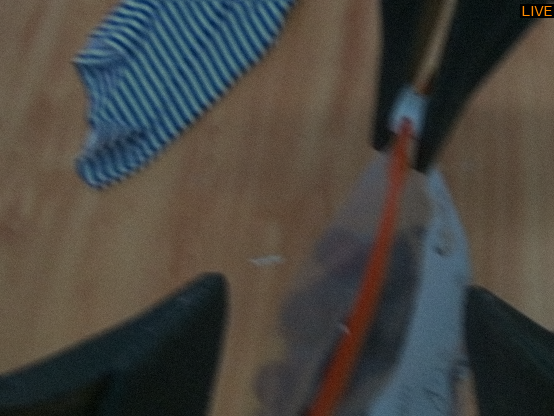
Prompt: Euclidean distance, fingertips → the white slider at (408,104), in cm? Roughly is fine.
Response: 6 centimetres

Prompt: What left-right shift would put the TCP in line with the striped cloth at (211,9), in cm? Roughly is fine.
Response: left: 13 centimetres

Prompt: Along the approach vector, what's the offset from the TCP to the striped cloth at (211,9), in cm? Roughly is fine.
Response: 39 centimetres

